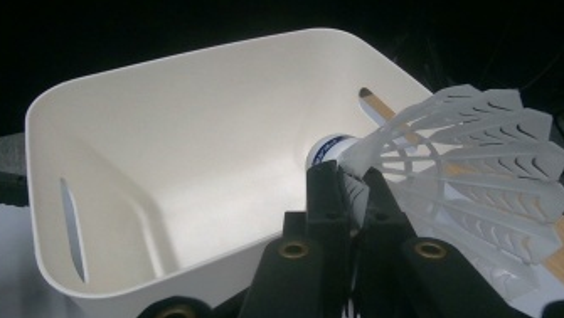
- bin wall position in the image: <182, 130>
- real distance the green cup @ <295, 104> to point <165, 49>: green cup not visible
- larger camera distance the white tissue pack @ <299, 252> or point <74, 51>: not in frame
